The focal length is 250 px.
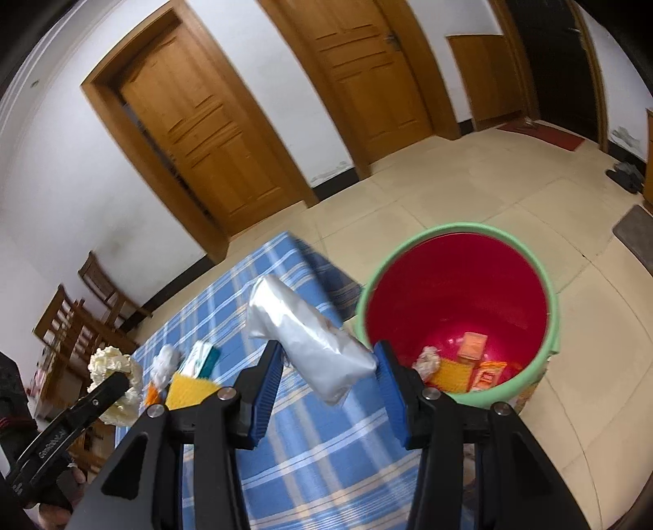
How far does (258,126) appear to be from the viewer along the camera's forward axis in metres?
1.369

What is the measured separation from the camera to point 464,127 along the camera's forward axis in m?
1.570

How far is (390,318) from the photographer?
361 mm

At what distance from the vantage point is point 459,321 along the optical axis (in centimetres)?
41.8

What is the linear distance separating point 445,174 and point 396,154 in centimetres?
63.7

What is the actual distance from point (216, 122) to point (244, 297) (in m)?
1.755

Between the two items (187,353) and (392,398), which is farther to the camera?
(187,353)

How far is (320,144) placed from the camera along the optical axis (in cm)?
153.1

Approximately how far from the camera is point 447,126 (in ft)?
5.225

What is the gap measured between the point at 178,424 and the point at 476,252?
14.54 inches

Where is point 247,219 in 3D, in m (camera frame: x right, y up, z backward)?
(-0.690, 0.559, -2.051)

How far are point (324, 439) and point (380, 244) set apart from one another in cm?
109.6

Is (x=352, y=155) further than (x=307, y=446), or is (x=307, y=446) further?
(x=352, y=155)

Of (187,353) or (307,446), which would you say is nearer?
(307,446)

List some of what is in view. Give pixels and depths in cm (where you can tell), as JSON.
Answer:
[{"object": "silver foil bag", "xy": [310, 347], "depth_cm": 10.9}, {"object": "bin", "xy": [551, 310]}]

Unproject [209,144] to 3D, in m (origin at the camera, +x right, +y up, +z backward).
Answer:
(-0.911, 1.082, -1.570)

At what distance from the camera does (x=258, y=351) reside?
0.304 m

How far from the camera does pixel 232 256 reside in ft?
6.306
